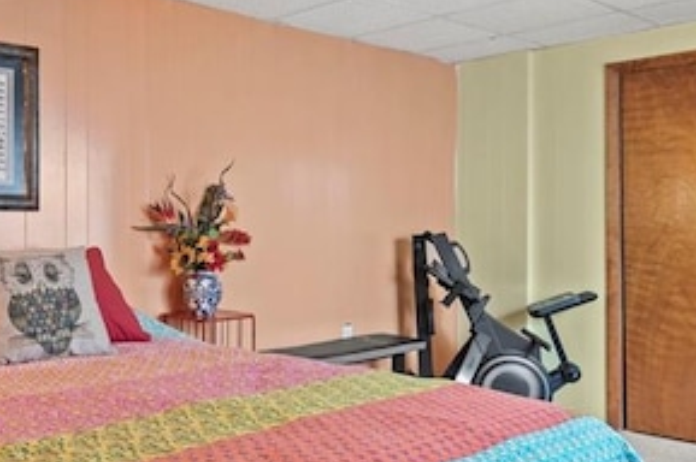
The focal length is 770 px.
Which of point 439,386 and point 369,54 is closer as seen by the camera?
point 439,386

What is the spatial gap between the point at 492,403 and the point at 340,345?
246cm

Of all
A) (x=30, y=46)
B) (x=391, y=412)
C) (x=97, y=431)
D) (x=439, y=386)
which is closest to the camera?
(x=97, y=431)

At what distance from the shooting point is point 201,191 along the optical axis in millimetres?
4019

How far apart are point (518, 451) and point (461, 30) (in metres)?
3.40

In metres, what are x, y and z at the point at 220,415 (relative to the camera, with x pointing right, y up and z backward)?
(-0.32, -0.45, -1.87)

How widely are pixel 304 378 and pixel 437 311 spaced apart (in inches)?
130

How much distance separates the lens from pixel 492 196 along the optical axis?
5628 mm

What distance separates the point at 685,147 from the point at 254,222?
2.59m

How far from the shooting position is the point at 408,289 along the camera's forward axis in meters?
5.36

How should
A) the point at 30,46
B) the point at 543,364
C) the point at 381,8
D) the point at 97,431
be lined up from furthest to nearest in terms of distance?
the point at 543,364 > the point at 381,8 > the point at 30,46 > the point at 97,431

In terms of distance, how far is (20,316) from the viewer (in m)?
2.44

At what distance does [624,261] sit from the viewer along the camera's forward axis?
5240 millimetres

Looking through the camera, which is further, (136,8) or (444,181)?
(444,181)

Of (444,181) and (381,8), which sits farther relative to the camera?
(444,181)

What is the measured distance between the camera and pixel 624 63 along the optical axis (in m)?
5.16

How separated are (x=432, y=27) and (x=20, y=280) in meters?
3.03

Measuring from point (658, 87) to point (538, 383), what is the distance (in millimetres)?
1949

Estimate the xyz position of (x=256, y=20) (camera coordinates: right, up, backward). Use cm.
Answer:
(-53, 120, -436)

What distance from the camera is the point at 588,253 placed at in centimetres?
530

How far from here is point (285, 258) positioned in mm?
4516

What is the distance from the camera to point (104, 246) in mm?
3555

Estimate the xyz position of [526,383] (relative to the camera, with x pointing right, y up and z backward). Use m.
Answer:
(0.95, -0.85, -4.59)
